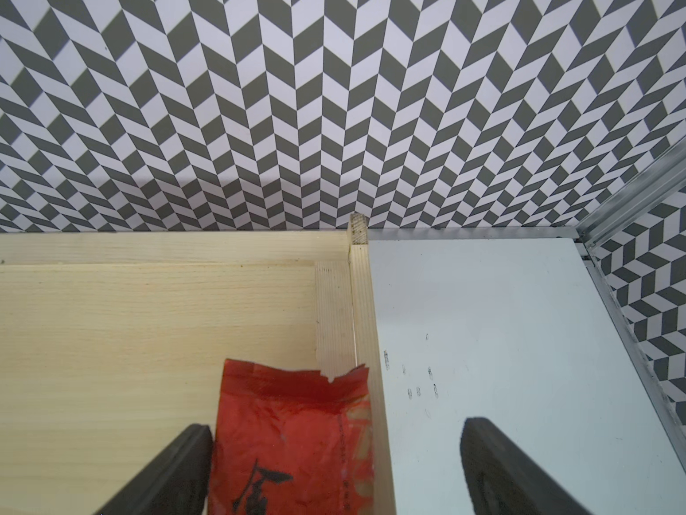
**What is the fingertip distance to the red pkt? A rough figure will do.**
15 mm

